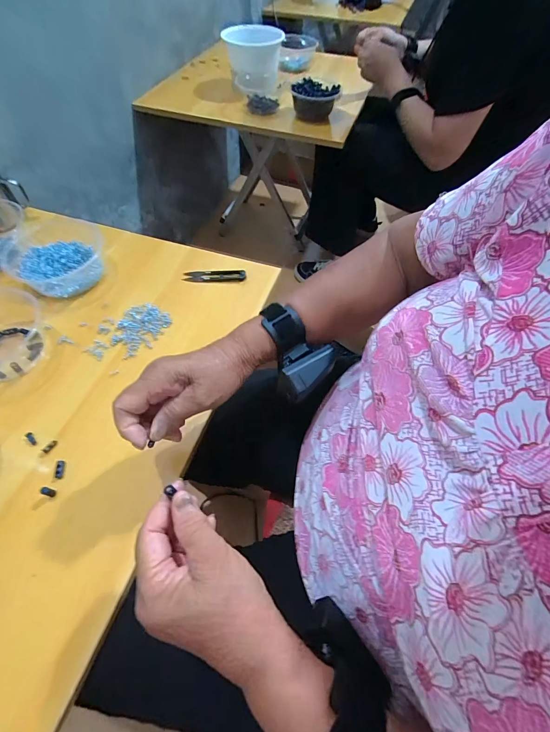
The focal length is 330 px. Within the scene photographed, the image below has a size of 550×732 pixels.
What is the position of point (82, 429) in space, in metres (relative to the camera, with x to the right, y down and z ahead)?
(-0.238, 0.078, 0.406)

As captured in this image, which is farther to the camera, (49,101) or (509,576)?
(49,101)

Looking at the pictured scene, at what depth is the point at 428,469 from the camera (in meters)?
0.199

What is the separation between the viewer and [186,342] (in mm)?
483

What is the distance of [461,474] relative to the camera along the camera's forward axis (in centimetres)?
18.6

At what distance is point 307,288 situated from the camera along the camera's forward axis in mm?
337

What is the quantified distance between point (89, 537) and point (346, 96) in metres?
1.163

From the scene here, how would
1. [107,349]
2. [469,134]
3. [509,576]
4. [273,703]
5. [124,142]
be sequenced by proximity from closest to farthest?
[509,576] → [273,703] → [107,349] → [469,134] → [124,142]

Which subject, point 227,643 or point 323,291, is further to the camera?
point 323,291

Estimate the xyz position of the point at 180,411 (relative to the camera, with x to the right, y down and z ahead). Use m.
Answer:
(-0.083, 0.040, 0.290)

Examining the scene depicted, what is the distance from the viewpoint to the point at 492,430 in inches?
6.73

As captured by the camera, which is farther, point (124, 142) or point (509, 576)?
point (124, 142)

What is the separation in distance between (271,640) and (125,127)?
1.176m

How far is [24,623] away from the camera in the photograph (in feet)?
1.003

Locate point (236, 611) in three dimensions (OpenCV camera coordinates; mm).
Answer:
(-24, 154, 205)

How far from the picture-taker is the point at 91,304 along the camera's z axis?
0.510 metres

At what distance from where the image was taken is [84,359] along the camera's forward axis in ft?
1.509

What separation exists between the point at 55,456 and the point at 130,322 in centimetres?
20.2

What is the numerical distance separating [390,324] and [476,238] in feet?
0.274

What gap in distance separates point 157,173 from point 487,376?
135.0 cm

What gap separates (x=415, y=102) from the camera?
2.453 ft

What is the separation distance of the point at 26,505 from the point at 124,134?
98.8 cm

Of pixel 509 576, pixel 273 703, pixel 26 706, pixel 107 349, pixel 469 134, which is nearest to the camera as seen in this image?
pixel 509 576
